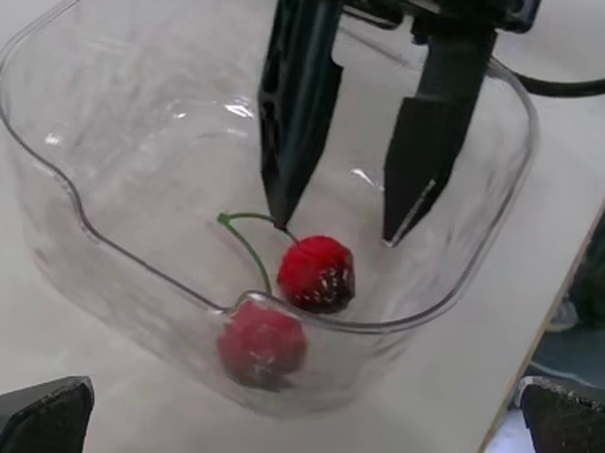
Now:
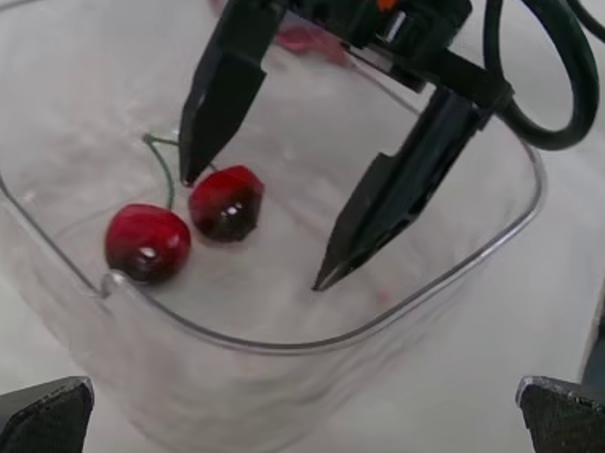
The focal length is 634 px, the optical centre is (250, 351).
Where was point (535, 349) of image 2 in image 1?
[503, 285]
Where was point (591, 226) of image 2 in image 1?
[579, 178]
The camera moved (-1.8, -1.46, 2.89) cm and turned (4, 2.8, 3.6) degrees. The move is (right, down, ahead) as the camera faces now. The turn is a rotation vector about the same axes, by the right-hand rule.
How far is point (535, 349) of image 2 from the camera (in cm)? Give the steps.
Match in image 1: (503, 285)
Lens distortion: small
With the camera's turn undone = (503, 285) rotated by (-4, -2.8, -3.6) degrees = (463, 316)
Parallax in x = 463 − 535 = -72 px
Pixels from centre = 463 − 250 = 213 px
Depth = (focal length × move right − pixels from centre × move ahead) / parallax = (634 × (-1.8) − 213 × 2.89) / (-72) = (-1141.2 − 615.57) / (-72) = -1756.77 / (-72) = 24.4 cm
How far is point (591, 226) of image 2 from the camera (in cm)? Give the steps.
Match in image 1: (579, 178)
Lens distortion: small
With the camera's turn undone = (579, 178) rotated by (-4, -2.8, -3.6) degrees = (526, 210)
Parallax in x = 526 − 591 = -65 px
Pixels from centre = 526 − 250 = 276 px
Depth = (focal length × move right − pixels from centre × move ahead) / parallax = (634 × (-1.8) − 276 × 2.89) / (-65) = (-1141.2 − 797.64) / (-65) = -1938.84 / (-65) = 29.8 cm
